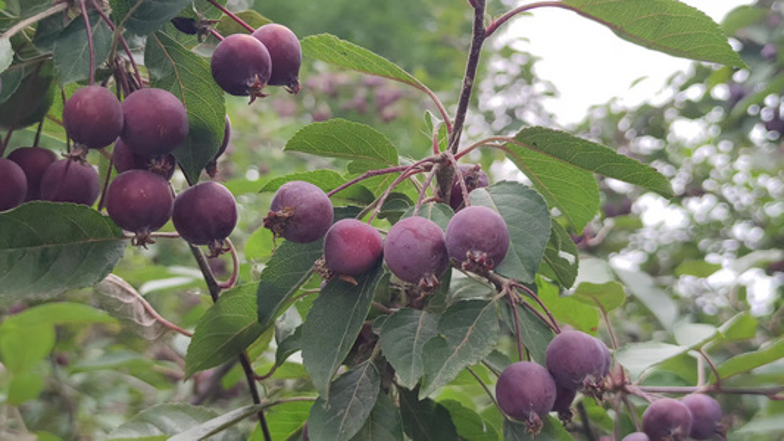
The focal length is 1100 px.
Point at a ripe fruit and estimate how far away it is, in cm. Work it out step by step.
Position in the image: (140, 203)
Edges: (125, 172), (150, 241)
Size in pixels = √((150 - 125)² + (241 - 172)²) = 73 px
Physical size ≈ 2.6 cm
Distance = focal length × physical size / size in pixels = 1100 × 2.6 / 73 = 39.2 cm
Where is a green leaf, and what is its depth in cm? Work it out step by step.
Position in the image: (191, 96)
Edges: (165, 34), (209, 160)
Size in pixels = √((209 - 165)² + (160 - 34)²) = 133 px
Physical size ≈ 5.0 cm
Distance = focal length × physical size / size in pixels = 1100 × 5.0 / 133 = 41.4 cm
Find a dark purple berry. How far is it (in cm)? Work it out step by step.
Position in the image: (525, 393)
Edges: (515, 363), (539, 429)
Size in pixels = √((539 - 515)² + (429 - 363)²) = 70 px
Physical size ≈ 2.5 cm
Distance = focal length × physical size / size in pixels = 1100 × 2.5 / 70 = 39.3 cm
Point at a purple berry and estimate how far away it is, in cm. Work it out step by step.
Position in the image: (417, 252)
Edges: (402, 219), (434, 287)
Size in pixels = √((434 - 402)² + (287 - 219)²) = 75 px
Physical size ≈ 2.6 cm
Distance = focal length × physical size / size in pixels = 1100 × 2.6 / 75 = 38.1 cm
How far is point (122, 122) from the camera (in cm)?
38.0
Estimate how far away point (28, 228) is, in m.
0.404
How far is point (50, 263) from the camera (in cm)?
41.6
